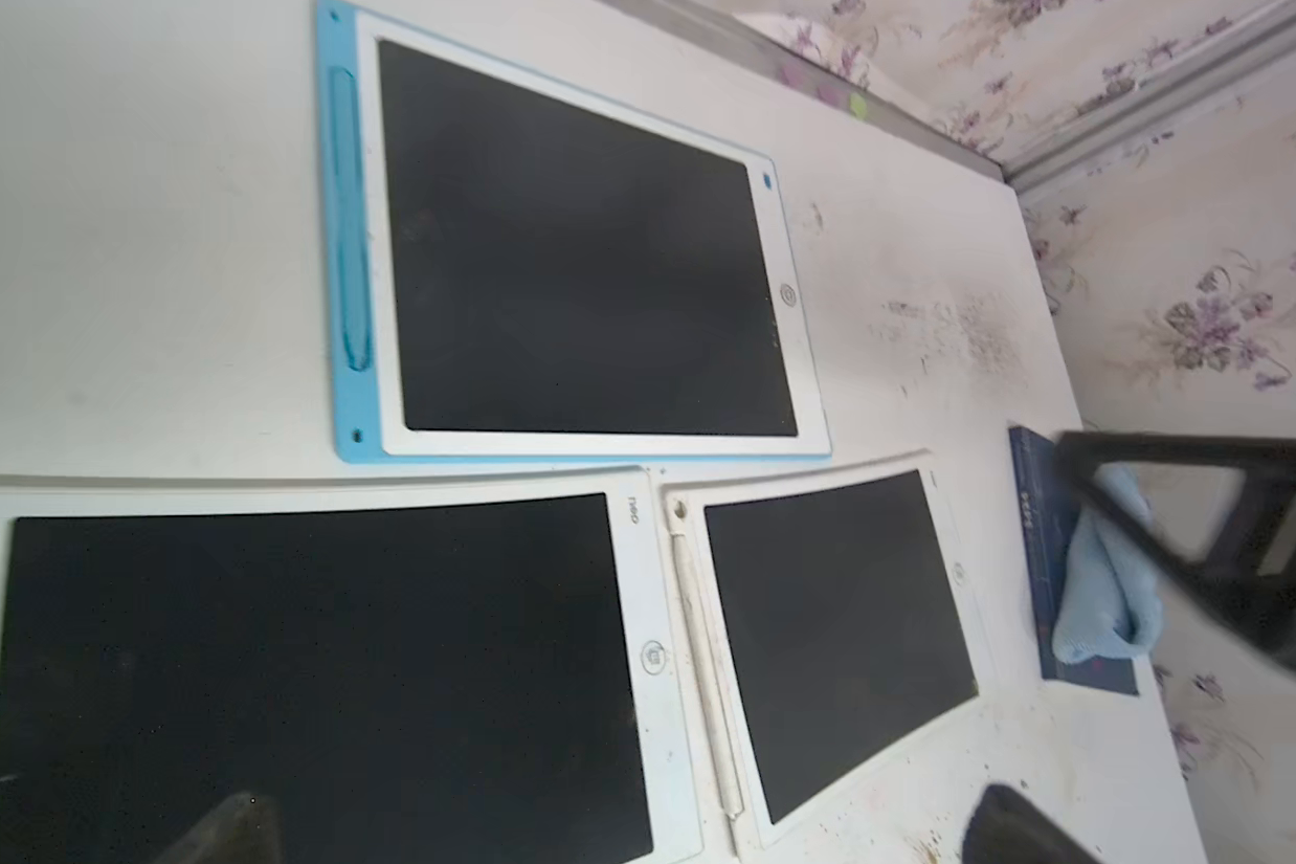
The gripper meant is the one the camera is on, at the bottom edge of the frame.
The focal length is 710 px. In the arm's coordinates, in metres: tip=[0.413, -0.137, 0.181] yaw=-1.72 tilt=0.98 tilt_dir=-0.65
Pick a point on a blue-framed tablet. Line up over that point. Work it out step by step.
Blue-framed tablet: pixel (576, 242)
Where the gripper would land: (314, 752)
Error right in the picture: about 0.092 m
Error up in the picture: about 0.212 m
Picture right, in the arm's axes = (cos(yaw), sin(yaw)) = (cos(-1.72), sin(-1.72)) = (-0.149, -0.989)
Picture up, in the arm's axes = (-sin(yaw), cos(yaw)) = (0.989, -0.149)
Move = error right * picture right + error up * picture up = 0.092 * (-0.149, -0.989) + 0.212 * (0.989, -0.149) = (0.196, -0.123) m
New position = tip + move = (0.413, -0.137) + (0.196, -0.123) = (0.609, -0.260) m
Length of the move = sqrt(0.196^2 + (-0.123)^2) = 0.231 m
Lined up before moving (within 0.02 m)? 0.231 >= 0.02, so no
